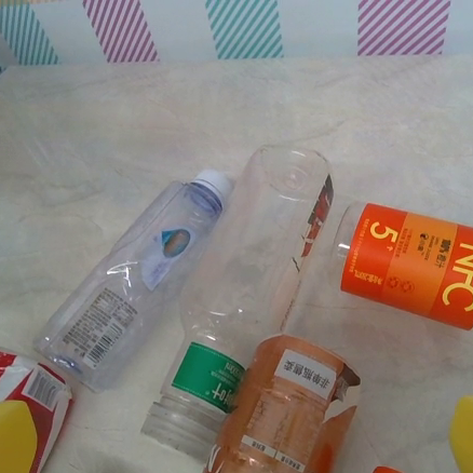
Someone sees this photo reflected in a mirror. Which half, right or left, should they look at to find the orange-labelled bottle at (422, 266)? left
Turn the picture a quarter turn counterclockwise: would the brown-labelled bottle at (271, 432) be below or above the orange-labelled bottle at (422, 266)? below
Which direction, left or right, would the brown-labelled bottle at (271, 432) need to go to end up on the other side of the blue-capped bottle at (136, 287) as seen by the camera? left
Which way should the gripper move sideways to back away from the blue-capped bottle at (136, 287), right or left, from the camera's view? right
